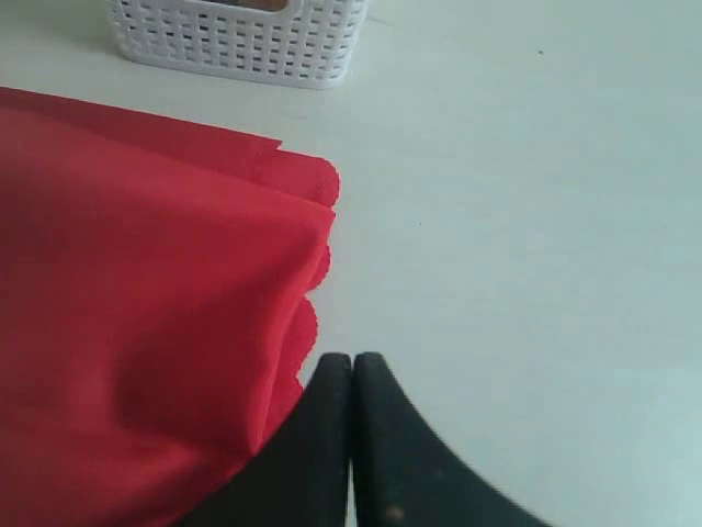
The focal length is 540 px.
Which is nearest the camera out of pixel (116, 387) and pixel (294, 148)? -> Pixel (116, 387).
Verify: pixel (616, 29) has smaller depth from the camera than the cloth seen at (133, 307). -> No.
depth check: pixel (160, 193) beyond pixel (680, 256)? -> No.
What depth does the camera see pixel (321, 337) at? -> 243 mm.
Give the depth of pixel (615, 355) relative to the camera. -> 267 mm.
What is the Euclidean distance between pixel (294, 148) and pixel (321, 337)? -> 106 mm.
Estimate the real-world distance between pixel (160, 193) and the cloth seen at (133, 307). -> 52 mm.
